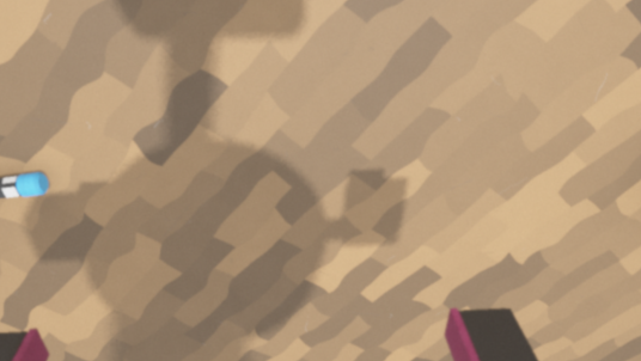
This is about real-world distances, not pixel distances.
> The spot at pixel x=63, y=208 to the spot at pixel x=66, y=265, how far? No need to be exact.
34 millimeters
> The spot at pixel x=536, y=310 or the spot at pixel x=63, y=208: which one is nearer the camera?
the spot at pixel x=63, y=208
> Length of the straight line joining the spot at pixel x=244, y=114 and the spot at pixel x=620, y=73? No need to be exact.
152 millimeters
